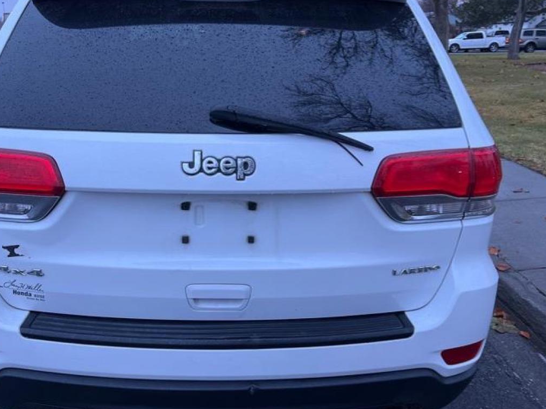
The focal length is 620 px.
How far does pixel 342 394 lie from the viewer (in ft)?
7.14

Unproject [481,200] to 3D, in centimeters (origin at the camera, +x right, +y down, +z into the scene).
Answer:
(75, -1, 229)

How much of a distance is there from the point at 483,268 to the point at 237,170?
102 centimetres

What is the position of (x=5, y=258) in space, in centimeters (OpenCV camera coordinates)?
(-93, 19, 207)

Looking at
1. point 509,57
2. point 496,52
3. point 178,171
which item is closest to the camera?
point 178,171

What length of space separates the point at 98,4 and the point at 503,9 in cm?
6741

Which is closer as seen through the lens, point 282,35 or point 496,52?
point 282,35

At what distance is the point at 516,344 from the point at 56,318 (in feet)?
9.64

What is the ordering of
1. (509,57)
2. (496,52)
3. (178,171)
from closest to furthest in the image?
1. (178,171)
2. (509,57)
3. (496,52)

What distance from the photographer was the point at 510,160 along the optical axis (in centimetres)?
854

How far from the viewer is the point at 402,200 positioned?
2.15 m

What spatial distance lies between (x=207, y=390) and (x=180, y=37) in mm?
1260

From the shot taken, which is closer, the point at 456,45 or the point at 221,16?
the point at 221,16

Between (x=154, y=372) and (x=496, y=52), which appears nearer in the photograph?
(x=154, y=372)

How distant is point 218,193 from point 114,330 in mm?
598

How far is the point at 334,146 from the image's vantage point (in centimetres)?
207

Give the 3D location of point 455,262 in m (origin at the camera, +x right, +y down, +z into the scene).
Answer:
(0.65, 0.21, 2.26)

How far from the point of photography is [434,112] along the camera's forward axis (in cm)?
226

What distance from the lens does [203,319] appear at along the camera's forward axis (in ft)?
6.92

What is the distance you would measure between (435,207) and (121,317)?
1.16 m

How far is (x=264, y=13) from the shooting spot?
232cm

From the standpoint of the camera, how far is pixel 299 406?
2176 mm

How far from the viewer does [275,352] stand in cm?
209
